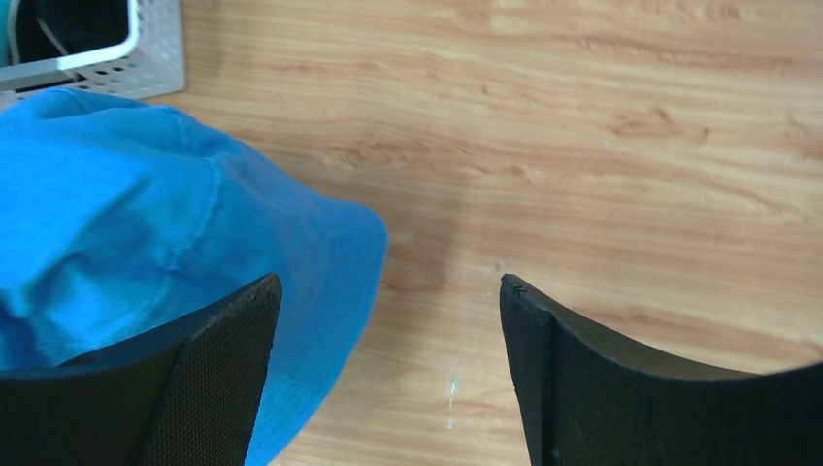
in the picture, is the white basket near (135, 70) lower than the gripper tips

No.

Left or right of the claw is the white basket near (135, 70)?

Looks like left.

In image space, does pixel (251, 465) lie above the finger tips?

No.

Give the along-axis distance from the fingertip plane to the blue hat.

The blue hat is 10 millimeters ahead.

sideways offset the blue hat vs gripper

From here, 77 millimeters to the left.

